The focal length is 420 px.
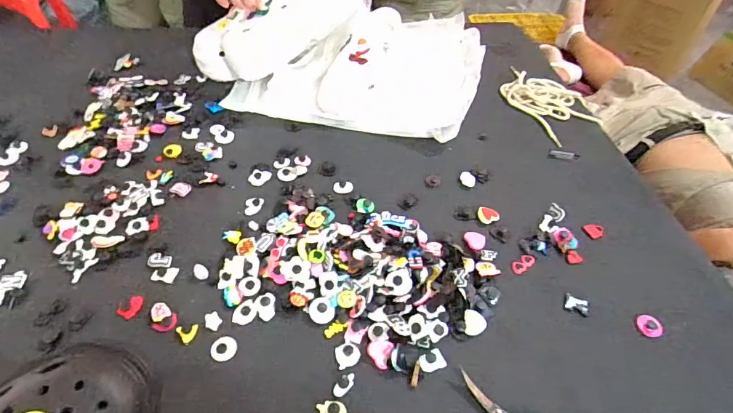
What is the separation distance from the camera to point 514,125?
711 millimetres

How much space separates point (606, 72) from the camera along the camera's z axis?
1427 millimetres

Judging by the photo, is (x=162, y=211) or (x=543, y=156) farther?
(x=543, y=156)

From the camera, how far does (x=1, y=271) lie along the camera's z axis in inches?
19.32

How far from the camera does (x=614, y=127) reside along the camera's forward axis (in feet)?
3.634

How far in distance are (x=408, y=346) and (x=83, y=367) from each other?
0.966ft

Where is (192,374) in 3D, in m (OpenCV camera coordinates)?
(-0.176, 0.170, 0.420)

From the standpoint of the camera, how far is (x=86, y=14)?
6.997 feet

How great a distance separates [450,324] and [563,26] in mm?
1679

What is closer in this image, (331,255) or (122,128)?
(331,255)

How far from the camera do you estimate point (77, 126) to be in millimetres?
666

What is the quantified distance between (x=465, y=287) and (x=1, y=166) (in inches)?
26.53

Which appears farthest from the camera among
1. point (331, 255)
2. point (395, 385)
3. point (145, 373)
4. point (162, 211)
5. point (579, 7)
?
point (579, 7)

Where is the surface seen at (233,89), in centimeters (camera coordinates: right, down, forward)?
(-24.1, -21.2, 75.0)

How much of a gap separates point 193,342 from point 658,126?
3.789ft

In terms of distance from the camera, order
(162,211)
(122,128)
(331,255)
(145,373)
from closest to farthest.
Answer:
(145,373) < (331,255) < (162,211) < (122,128)

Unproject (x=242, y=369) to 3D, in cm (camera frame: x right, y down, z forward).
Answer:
(-12.7, 16.7, 42.4)

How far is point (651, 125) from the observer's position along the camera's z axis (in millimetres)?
1057

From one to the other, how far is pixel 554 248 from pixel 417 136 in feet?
0.902

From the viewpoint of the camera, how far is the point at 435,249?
20.67 inches

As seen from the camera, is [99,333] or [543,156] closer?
[99,333]

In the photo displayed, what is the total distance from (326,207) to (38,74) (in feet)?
1.989

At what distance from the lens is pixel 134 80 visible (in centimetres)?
75.3
